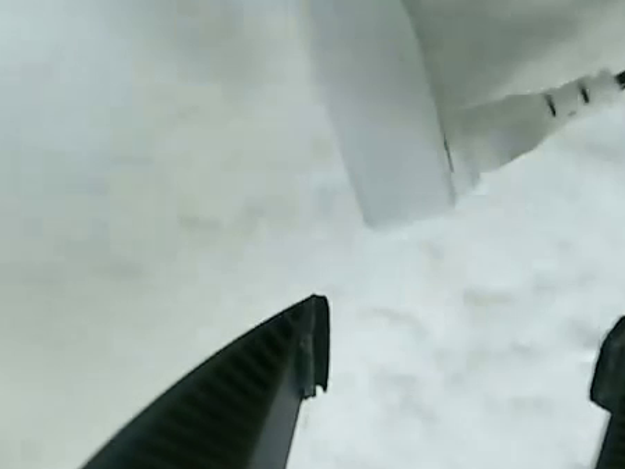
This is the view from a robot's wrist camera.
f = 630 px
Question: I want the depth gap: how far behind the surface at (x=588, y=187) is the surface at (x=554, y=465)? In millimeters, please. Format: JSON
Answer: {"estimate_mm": 42}

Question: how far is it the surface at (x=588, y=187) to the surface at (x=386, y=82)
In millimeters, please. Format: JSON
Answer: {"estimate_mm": 64}

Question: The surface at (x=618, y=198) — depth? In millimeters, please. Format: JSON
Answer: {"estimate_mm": 173}

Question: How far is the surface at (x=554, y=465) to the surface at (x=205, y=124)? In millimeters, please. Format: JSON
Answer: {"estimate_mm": 162}

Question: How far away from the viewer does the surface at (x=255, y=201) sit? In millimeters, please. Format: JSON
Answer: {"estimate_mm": 172}

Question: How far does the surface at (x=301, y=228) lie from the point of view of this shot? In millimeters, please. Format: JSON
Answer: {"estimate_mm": 176}

